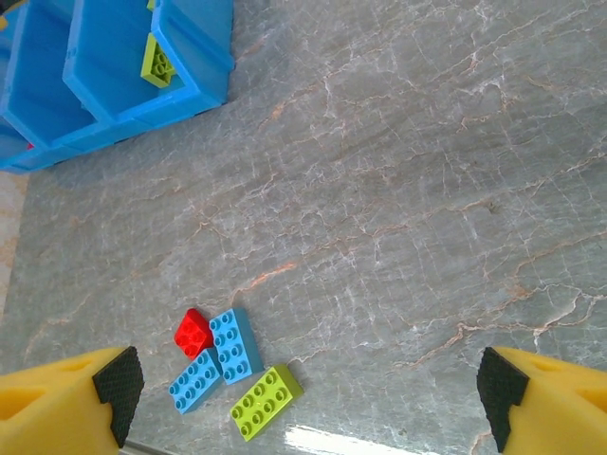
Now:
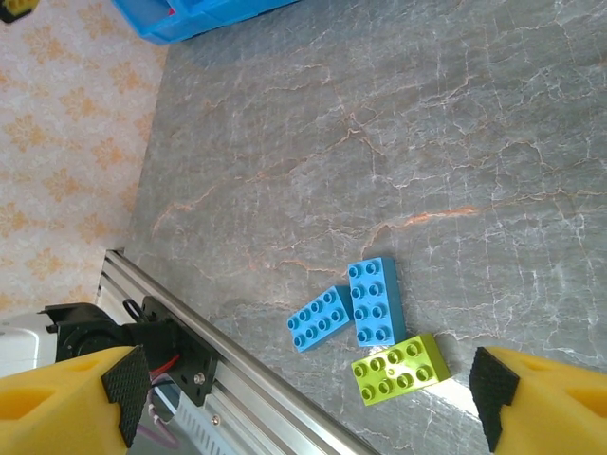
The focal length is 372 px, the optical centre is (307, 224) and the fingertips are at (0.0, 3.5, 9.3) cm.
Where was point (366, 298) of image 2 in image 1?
[226, 343]
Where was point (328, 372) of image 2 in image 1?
[216, 429]
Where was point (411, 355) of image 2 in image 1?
[269, 384]
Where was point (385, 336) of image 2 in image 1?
[244, 369]
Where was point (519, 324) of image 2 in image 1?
[335, 336]
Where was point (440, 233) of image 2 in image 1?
[276, 286]
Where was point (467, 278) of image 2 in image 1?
[298, 313]
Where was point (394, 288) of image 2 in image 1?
[246, 331]
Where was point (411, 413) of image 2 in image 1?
[284, 436]
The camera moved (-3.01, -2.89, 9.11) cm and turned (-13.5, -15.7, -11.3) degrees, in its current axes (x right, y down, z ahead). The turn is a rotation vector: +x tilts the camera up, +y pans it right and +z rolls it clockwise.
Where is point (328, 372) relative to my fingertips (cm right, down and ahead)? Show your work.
In image 1: (216, 429)
Lens distortion: small
With the camera's turn undone = (216, 429) rotated by (13.5, 15.7, 11.3) degrees = (297, 312)
Shift in y = 312 − 372 = -60 px
Pixels from centre = 312 − 224 = 88 px
Depth = (focal length × move down − pixels from centre × move ahead) / shift = (372 × (-2.89) − 88 × 9.11) / (-60) = (-1075.08 − 801.68) / (-60) = -1876.76 / (-60) = 31.3 cm
Right of the camera = (x − centre x) × depth / focal length = (328 − 307) × 31.3 / 372 = 1.8 cm
Down from the camera = (y − centre y) × depth / focal length = (372 − 224) × 31.3 / 372 = 12.5 cm
Offset = (right, down, depth) − fingertips = (1.8, 12.5, 31.3) − (0.0, 3.5, 9.3) = (1.8, 9.0, 22.0) cm
Is that point where the fingertips would close? no
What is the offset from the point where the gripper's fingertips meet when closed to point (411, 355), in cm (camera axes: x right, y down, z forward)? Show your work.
In image 1: (269, 384)
Lens distortion: small
With the camera's turn undone = (269, 384) rotated by (13.5, 15.7, 11.3) degrees = (350, 288)
Shift in y = 288 − 355 = -67 px
Pixels from centre = 288 − 224 = 64 px
Depth = (focal length × move down − pixels from centre × move ahead) / shift = (372 × (-2.89) − 64 × 9.11) / (-67) = (-1075.08 − 583.04) / (-67) = -1658.12 / (-67) = 24.7 cm
Right of the camera = (x − centre x) × depth / focal length = (411 − 307) × 24.7 / 372 = 6.9 cm
Down from the camera = (y − centre y) × depth / focal length = (355 − 224) × 24.7 / 372 = 8.7 cm
Offset = (right, down, depth) − fingertips = (6.9, 8.7, 24.7) − (0.0, 3.5, 9.3) = (6.9, 5.2, 15.4) cm
Is that point where the fingertips would close? no
